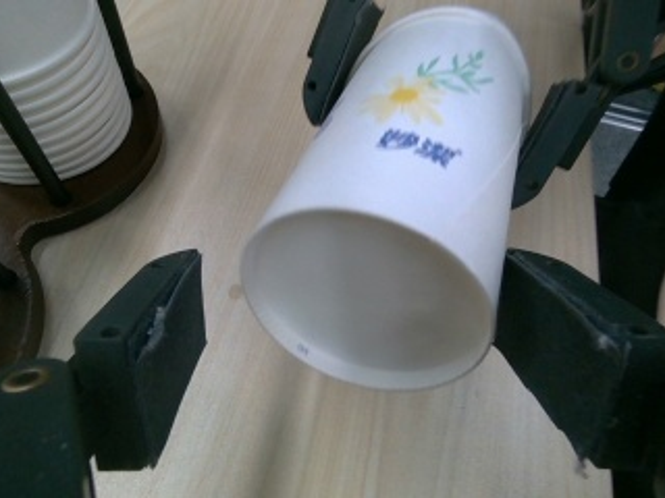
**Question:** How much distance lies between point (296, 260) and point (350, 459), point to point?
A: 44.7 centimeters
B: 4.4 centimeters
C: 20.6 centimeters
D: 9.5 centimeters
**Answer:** D: 9.5 centimeters

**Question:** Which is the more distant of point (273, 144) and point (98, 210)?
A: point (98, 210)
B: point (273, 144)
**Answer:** B: point (273, 144)

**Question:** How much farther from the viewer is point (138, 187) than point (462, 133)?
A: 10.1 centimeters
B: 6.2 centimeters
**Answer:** A: 10.1 centimeters

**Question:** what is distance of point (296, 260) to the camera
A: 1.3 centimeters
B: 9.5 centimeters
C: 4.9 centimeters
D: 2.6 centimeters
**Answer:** B: 9.5 centimeters

